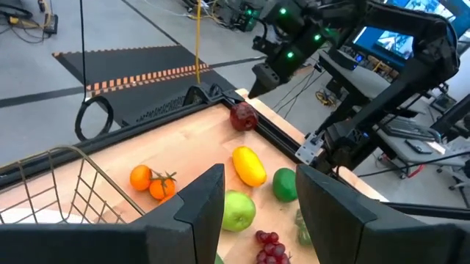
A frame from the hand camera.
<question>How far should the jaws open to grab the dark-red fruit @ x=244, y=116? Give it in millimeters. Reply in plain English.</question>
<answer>The real-world width of the dark-red fruit @ x=244, y=116 is close to 80 millimeters.</answer>
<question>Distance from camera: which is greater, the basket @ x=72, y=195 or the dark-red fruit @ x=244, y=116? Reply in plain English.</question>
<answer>Checking the basket @ x=72, y=195 against the dark-red fruit @ x=244, y=116, the farther from the camera turns out to be the dark-red fruit.</answer>
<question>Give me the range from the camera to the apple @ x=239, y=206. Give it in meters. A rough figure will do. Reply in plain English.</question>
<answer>The apple @ x=239, y=206 lies at roughly 0.42 meters from the camera.</answer>
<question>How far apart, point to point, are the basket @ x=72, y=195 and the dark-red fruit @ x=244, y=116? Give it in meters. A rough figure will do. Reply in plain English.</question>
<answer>The basket @ x=72, y=195 and the dark-red fruit @ x=244, y=116 sit about 0.44 meters from each other.</answer>
